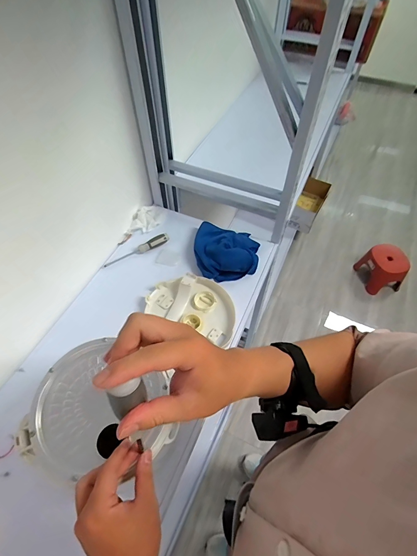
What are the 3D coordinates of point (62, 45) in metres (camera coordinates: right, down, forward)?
(-0.281, -0.448, 0.583)

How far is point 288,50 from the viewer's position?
6.073ft

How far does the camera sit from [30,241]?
72.5cm

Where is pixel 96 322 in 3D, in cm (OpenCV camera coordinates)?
(-27.7, 10.9, 74.9)

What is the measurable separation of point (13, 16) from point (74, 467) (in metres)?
0.743

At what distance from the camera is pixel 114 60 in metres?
0.634

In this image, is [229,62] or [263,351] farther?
[229,62]

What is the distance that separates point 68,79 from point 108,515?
2.468 ft

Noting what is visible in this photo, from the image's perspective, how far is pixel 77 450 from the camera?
399 mm

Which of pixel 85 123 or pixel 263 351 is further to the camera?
pixel 85 123

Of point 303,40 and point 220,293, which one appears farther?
point 303,40

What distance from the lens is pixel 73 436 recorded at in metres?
0.408

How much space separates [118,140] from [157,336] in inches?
25.93

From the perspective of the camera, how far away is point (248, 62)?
576mm

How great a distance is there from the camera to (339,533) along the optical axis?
0.221 meters

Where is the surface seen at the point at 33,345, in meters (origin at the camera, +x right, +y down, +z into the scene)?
(-0.398, 0.152, 0.688)

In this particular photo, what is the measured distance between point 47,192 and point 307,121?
60.2cm

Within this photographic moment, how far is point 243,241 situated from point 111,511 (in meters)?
0.635

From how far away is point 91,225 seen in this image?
79.7cm

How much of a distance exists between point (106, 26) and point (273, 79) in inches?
13.42

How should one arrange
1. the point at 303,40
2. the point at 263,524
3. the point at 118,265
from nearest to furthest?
1. the point at 263,524
2. the point at 118,265
3. the point at 303,40

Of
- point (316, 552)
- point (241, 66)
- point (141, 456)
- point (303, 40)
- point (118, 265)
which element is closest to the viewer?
point (316, 552)

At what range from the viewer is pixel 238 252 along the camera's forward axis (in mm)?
744
